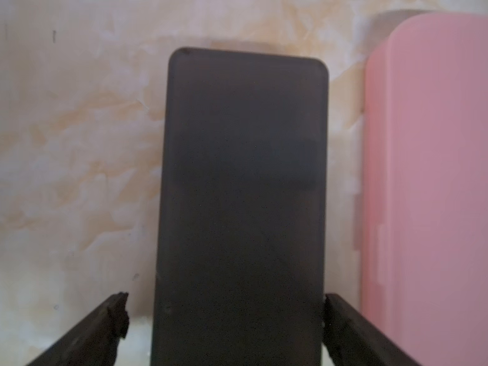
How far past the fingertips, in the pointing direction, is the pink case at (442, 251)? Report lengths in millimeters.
Approx. 10 mm.
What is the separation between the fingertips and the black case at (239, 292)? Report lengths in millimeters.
Approx. 18 mm.
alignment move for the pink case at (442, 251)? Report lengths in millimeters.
Right 99 mm and up 20 mm.
